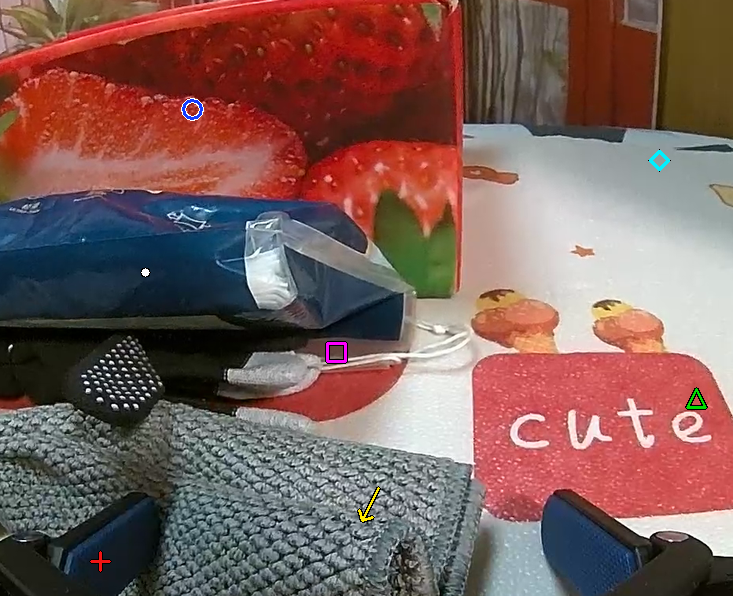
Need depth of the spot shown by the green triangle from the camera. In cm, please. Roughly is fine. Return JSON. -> {"value_cm": 19}
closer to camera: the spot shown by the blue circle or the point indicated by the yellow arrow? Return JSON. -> {"value": "point indicated by the yellow arrow"}
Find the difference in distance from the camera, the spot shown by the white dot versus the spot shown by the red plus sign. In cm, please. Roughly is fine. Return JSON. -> {"value_cm": 6}
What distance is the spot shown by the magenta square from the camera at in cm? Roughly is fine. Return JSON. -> {"value_cm": 22}
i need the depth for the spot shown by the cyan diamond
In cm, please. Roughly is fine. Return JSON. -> {"value_cm": 42}
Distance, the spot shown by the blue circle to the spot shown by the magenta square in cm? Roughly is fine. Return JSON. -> {"value_cm": 11}
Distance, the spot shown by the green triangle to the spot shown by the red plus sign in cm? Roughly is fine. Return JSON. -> {"value_cm": 20}
